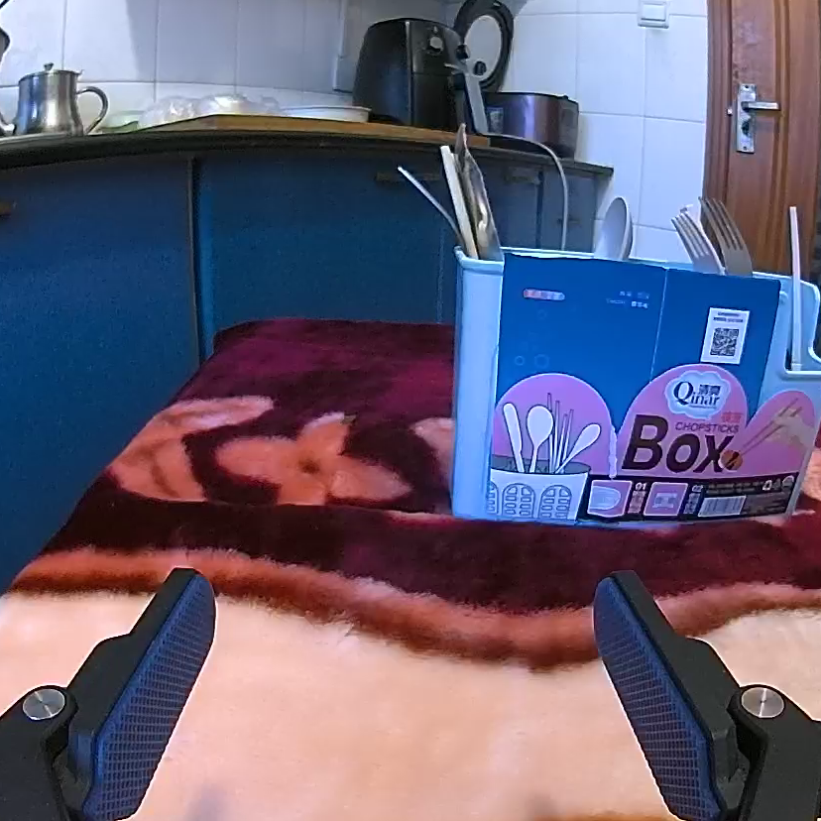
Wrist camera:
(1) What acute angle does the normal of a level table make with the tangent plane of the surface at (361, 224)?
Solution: approximately 2°
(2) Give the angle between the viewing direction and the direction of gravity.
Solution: approximately 67°
